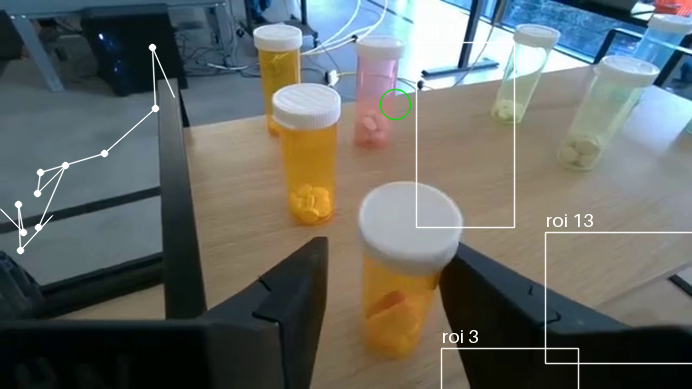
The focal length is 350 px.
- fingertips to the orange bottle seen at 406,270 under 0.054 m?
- Yes.
